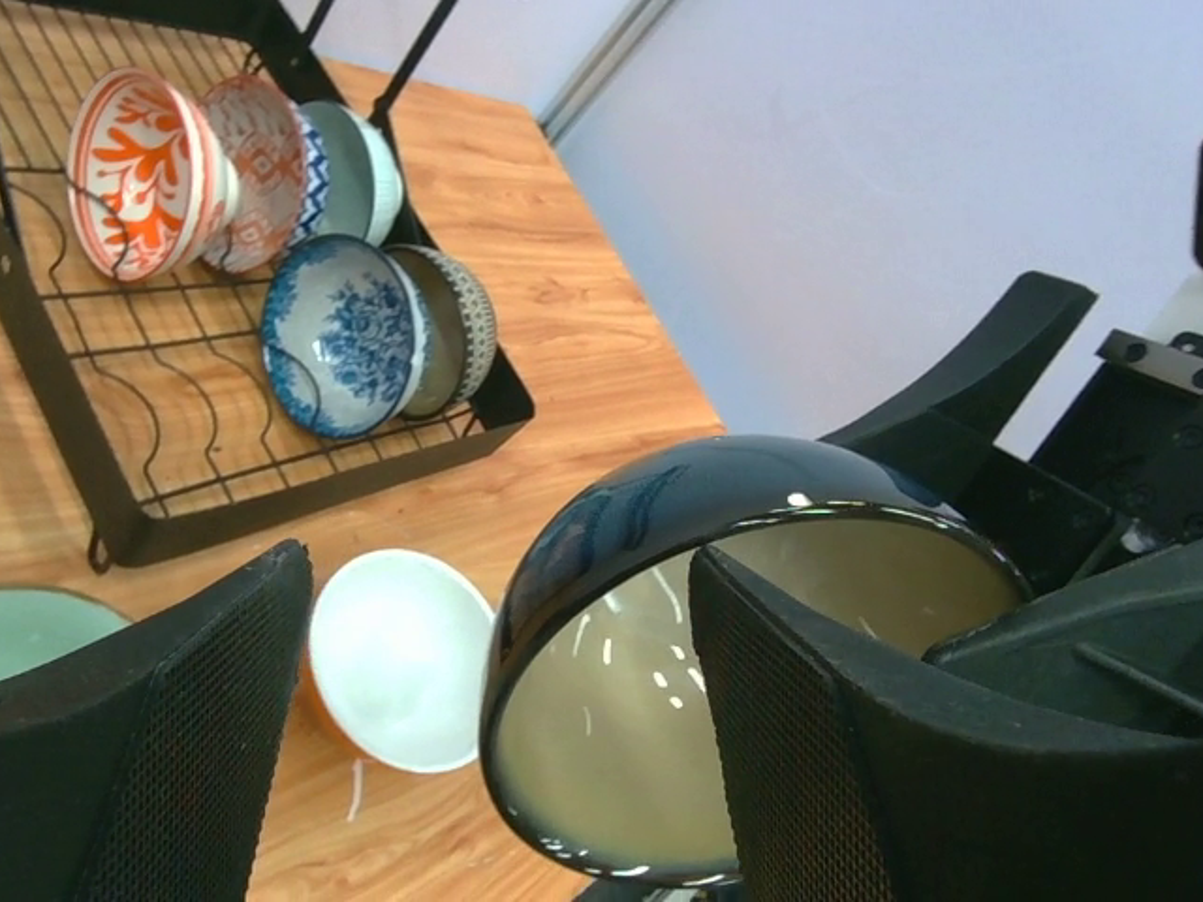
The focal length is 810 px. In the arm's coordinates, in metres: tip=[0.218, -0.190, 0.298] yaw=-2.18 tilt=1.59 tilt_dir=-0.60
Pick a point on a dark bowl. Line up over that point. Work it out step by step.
Dark bowl: pixel (600, 752)
Where the gripper would land: (104, 881)
Offset right in the image ≈ 0.056 m
Offset up in the image ≈ -0.010 m, ignoring height (the point only appears above the landing spot because of the viewpoint)
Image right, in the arm's axes = (cos(yaw), sin(yaw)) = (cos(-2.18), sin(-2.18)) = (-0.572, -0.820)
Image up, in the arm's axes = (-sin(yaw), cos(yaw)) = (0.820, -0.572)
Move = offset right · image right + offset up · image up = 0.056 · (-0.572, -0.820) + (-0.010) · (0.820, -0.572) = (-0.040, -0.040) m
New position = tip + move = (0.218, -0.190) + (-0.040, -0.040) = (0.178, -0.230) m
Length of the move = √((-0.040)² + (-0.040)²) = 0.057 m
Lined up already (within 0.02 m)? 0.057 ≥ 0.02, so no
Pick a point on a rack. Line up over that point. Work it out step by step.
Rack: pixel (196, 468)
Where the gripper would land: (104, 881)
Offset right in the image ≈ -0.020 m, ignoring height (the point only appears right of the landing spot because of the viewpoint)
Offset up in the image ≈ 0.207 m
Image right, in the arm's axes = (cos(yaw), sin(yaw)) = (cos(-2.18), sin(-2.18)) = (-0.572, -0.820)
Image up, in the arm's axes = (-sin(yaw), cos(yaw)) = (0.820, -0.572)
Move = offset right · image right + offset up · image up = -0.020 · (-0.572, -0.820) + 0.207 · (0.820, -0.572) = (0.181, -0.102) m
New position = tip + move = (0.218, -0.190) + (0.181, -0.102) = (0.399, -0.292) m
Length of the move = √(0.181² + (-0.102)²) = 0.208 m
Lined up already (within 0.02 m)? 0.208 ≥ 0.02, so no
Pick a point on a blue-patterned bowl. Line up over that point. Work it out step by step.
Blue-patterned bowl: pixel (344, 329)
Where the gripper would land: (104, 881)
Offset right in the image ≈ 0.032 m
Offset up in the image ≈ 0.317 m
Image right, in the arm's axes = (cos(yaw), sin(yaw)) = (cos(-2.18), sin(-2.18)) = (-0.572, -0.820)
Image up, in the arm's axes = (-sin(yaw), cos(yaw)) = (0.820, -0.572)
Move = offset right · image right + offset up · image up = 0.032 · (-0.572, -0.820) + 0.317 · (0.820, -0.572) = (0.242, -0.208) m
New position = tip + move = (0.218, -0.190) + (0.242, -0.208) = (0.460, -0.398) m
Length of the move = √(0.242² + (-0.208)²) = 0.319 m
Lined up already (within 0.02 m)? 0.319 ≥ 0.02, so no
